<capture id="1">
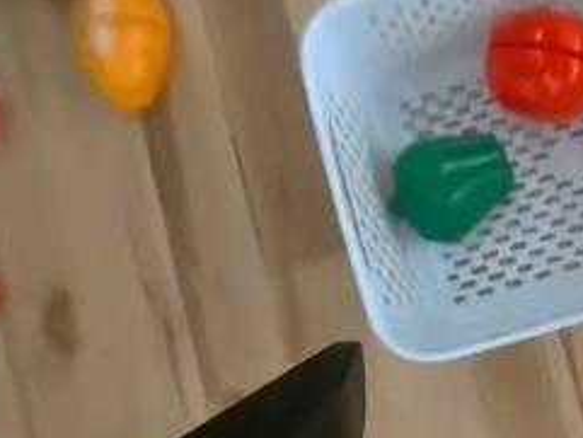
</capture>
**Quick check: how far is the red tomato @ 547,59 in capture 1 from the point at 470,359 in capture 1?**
Estimated: 145 millimetres.

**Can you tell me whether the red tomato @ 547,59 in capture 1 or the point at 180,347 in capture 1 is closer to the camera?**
The red tomato @ 547,59 in capture 1 is closer to the camera.

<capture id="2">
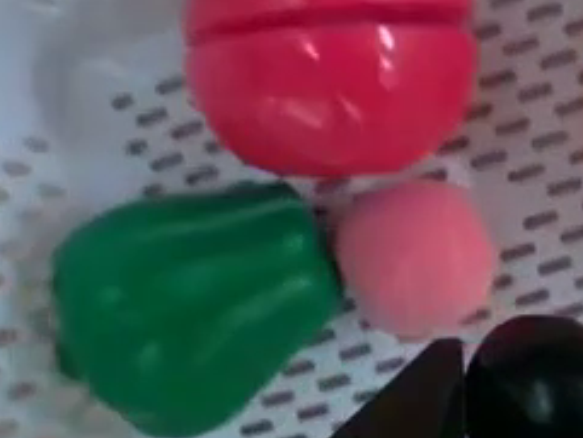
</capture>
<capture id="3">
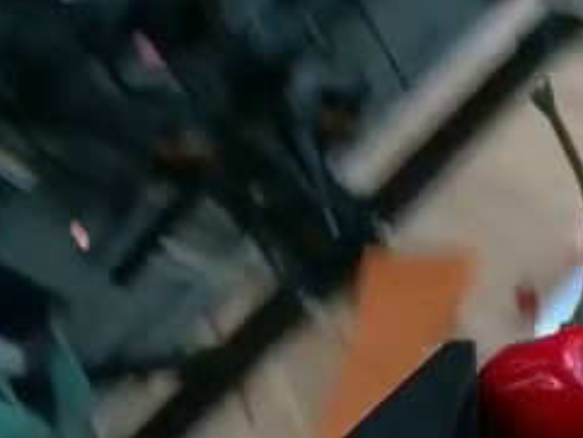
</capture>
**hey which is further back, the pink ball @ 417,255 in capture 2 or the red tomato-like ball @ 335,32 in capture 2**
Farther: the pink ball

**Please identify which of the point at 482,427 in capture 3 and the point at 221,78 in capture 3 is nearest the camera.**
That would be the point at 482,427 in capture 3.

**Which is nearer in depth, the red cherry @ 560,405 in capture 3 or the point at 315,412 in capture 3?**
The red cherry @ 560,405 in capture 3 is the nearer one.

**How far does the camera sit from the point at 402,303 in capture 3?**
It's about 728 millimetres away.

